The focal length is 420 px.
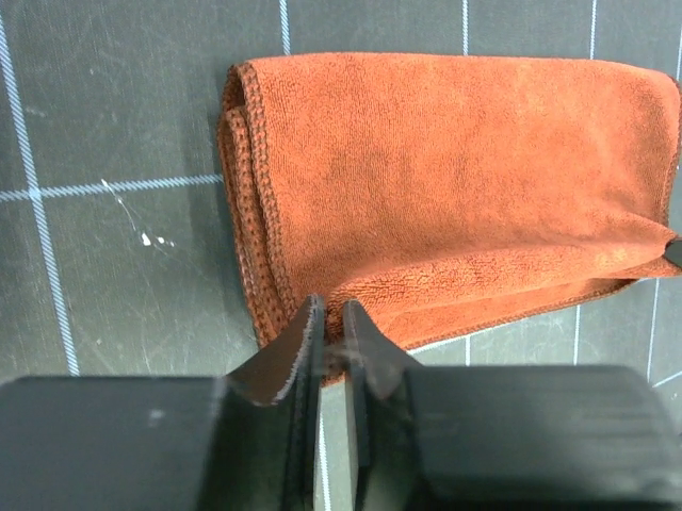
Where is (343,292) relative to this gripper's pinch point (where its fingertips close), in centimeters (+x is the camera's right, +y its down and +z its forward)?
(0.4, -0.6, 0.2)

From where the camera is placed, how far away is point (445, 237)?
0.22 meters

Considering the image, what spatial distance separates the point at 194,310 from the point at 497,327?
0.19 m

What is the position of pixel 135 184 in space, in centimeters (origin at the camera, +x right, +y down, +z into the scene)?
(-8.3, -3.0, 16.8)

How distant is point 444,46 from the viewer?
22.3cm

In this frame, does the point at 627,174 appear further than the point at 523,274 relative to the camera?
Yes

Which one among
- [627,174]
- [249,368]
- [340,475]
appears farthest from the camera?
[627,174]

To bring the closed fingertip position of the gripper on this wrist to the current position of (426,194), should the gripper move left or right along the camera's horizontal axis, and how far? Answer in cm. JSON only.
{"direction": "right", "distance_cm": 4.7}

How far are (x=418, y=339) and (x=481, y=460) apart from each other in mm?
202

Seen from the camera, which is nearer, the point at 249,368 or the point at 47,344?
the point at 249,368

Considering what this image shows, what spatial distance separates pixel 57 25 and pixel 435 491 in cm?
18.9

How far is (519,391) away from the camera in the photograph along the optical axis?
3.3cm

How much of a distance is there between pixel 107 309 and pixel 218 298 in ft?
0.15

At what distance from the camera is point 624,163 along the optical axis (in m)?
0.29

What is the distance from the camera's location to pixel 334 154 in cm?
18.4

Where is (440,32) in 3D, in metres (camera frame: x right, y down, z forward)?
(0.052, -0.120, 0.220)

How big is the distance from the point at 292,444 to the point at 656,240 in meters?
0.31

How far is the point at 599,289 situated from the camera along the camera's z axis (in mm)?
289

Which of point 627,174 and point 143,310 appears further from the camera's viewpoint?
point 627,174

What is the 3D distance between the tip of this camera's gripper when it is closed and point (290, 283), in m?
0.03

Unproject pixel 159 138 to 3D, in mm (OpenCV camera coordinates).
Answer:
(-74, -48, 169)

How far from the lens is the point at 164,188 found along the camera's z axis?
0.17 meters

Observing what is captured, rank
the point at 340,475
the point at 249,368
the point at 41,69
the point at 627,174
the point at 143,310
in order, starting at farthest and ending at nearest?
1. the point at 627,174
2. the point at 340,475
3. the point at 143,310
4. the point at 41,69
5. the point at 249,368

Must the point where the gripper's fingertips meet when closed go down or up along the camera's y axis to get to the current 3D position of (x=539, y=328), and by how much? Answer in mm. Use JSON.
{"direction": "down", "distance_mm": 32}

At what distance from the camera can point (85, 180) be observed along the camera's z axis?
0.525 ft

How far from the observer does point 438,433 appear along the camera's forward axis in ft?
0.12

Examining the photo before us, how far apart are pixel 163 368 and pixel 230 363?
1.16 inches
